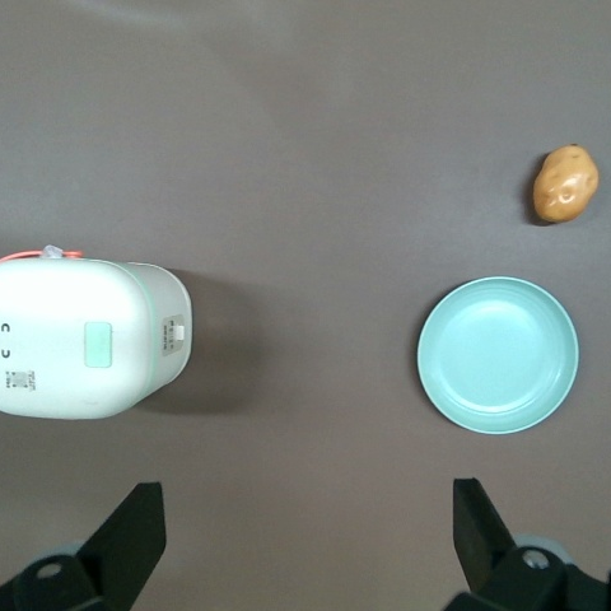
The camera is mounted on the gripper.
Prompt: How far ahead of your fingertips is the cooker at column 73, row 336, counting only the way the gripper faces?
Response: 31.4 centimetres

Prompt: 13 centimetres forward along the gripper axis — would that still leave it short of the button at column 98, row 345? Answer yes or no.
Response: yes

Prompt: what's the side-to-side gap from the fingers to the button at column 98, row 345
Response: left: 22.9 centimetres

